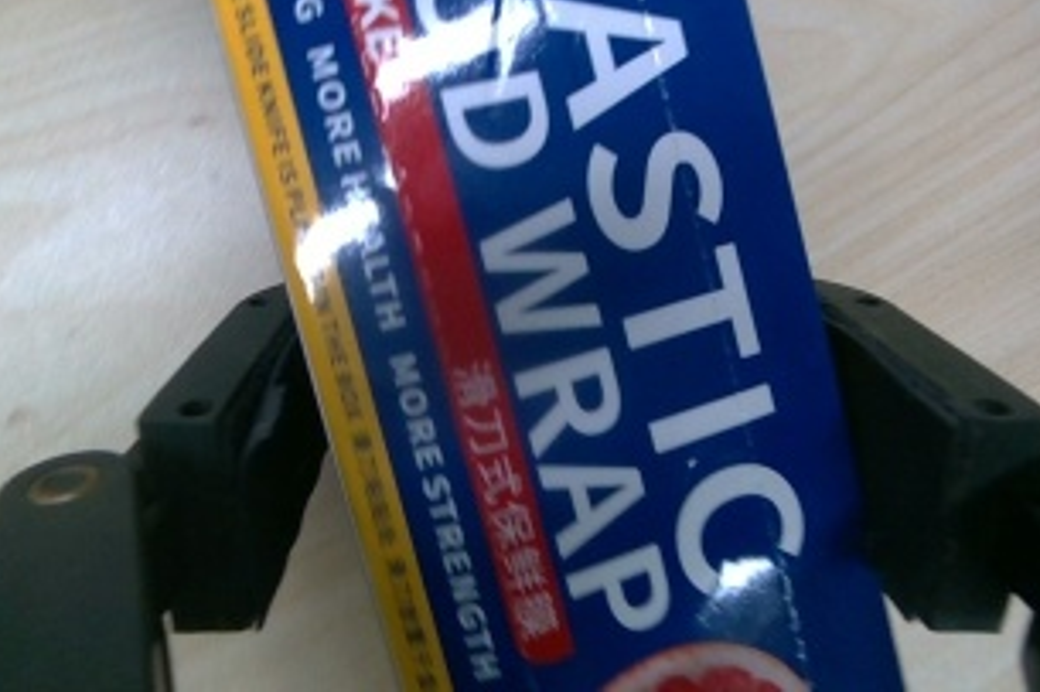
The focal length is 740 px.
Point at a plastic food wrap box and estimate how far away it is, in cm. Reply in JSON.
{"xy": [489, 28], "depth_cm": 6.0}
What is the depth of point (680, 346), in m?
0.063
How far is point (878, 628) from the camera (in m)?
0.068
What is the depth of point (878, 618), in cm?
6.8
